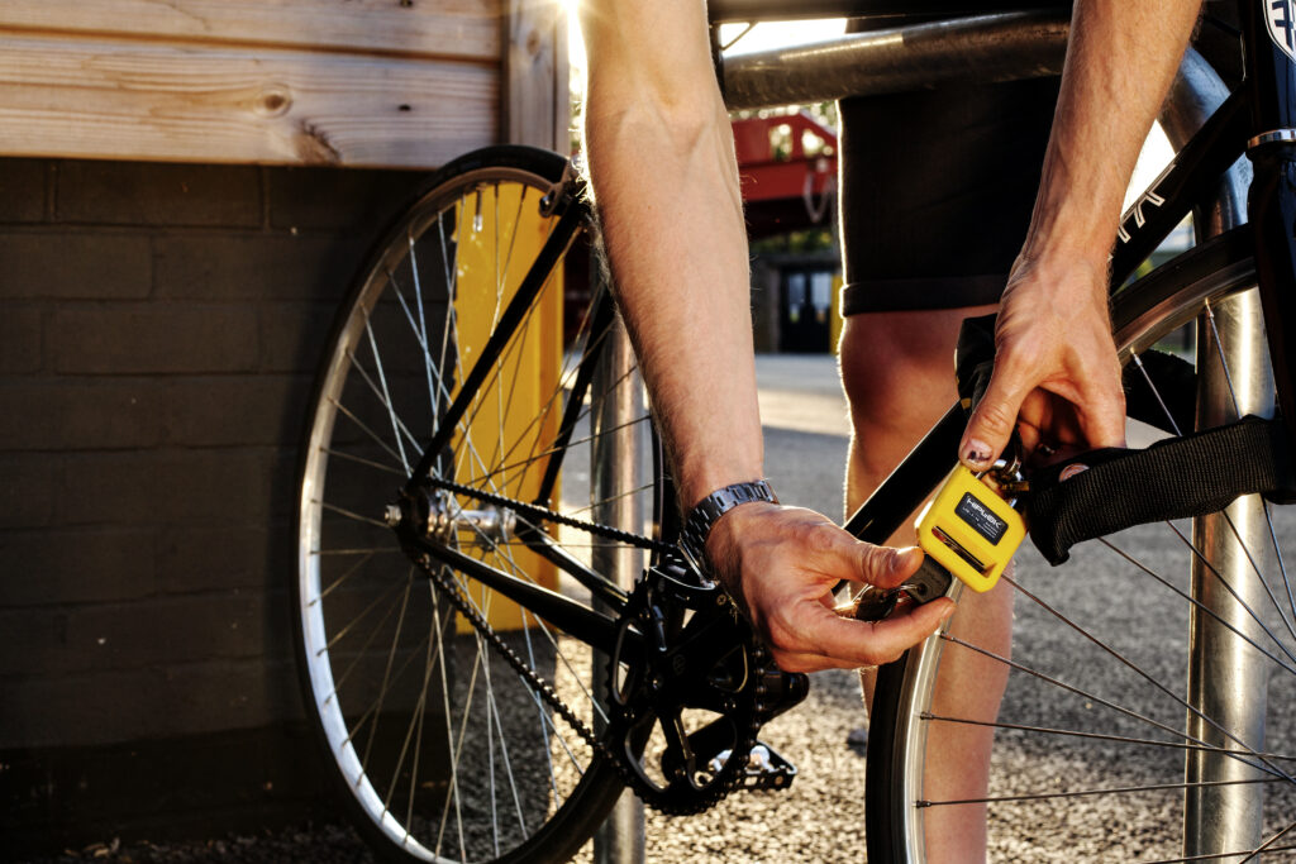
1. Along whichever side is longest, how long is the wristwatch at (714, 514)? Give it in m. Answer in a sentence.
The longest visible dimension of the wristwatch at (714, 514) is 0.08 m.
2. Hey, how wide's the black bike frame tube at (501, 334)? Give it in m. Answer in a sentence.
Measured across, the black bike frame tube at (501, 334) comes to 0.02 m.
3. please estimate depth for the black bike frame tube at (501, 334)
Give it in m. Answer in a sentence.
From the look of it, the black bike frame tube at (501, 334) is 2.02 m from the camera.
4. Is the metal bike rack pole at (900, 61)'s width under 0.03 m?
no
